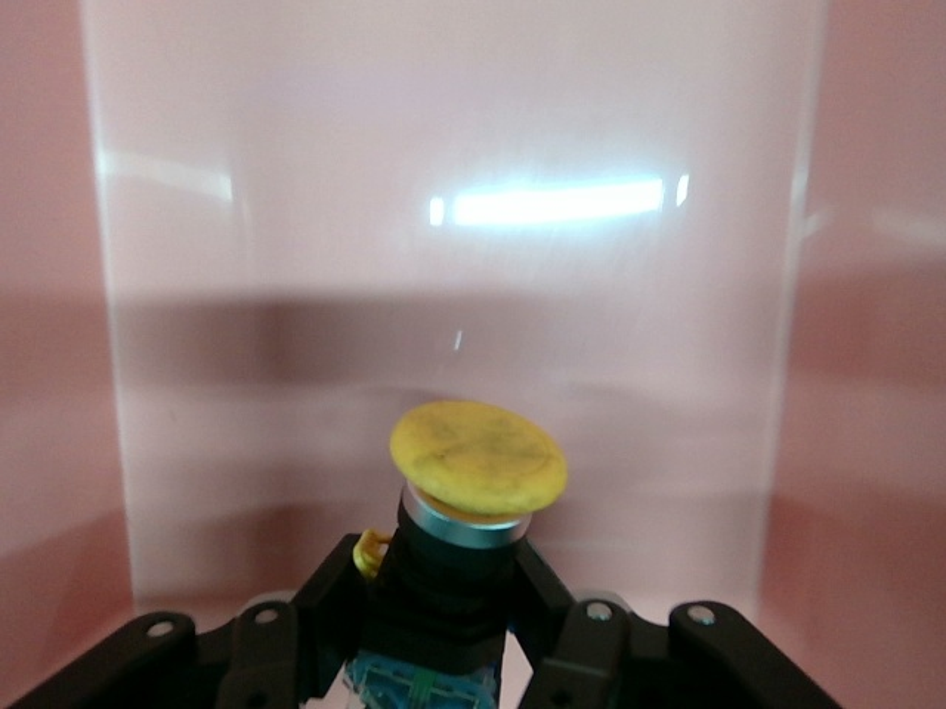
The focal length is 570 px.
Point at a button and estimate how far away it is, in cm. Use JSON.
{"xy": [476, 488], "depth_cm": 12.0}
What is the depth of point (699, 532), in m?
0.193
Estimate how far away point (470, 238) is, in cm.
17.7
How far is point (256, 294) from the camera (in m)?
0.181
